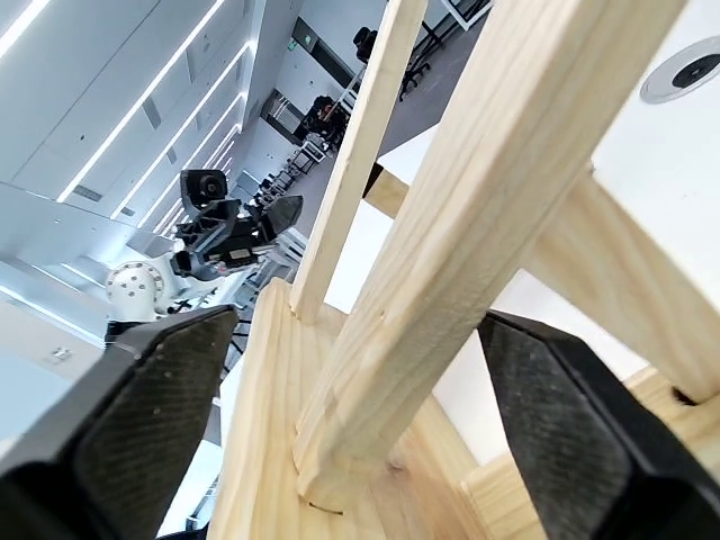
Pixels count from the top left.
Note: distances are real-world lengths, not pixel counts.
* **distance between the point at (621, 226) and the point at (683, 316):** 43 mm
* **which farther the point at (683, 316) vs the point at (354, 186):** the point at (354, 186)
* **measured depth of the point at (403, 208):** 94 mm
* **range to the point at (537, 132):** 62 mm
